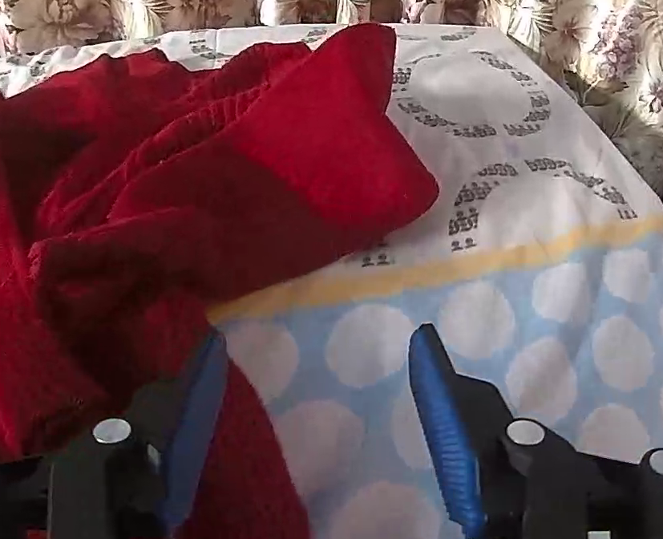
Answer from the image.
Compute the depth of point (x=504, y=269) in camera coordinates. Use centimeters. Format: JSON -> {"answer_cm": 28.5}
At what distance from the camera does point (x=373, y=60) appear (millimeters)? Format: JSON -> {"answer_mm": 279}
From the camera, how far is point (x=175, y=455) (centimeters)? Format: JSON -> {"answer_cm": 7.7}
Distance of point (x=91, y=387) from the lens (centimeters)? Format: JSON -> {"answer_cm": 16.8}
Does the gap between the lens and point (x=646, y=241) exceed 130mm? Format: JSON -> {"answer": true}
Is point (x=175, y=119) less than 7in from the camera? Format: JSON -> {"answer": false}
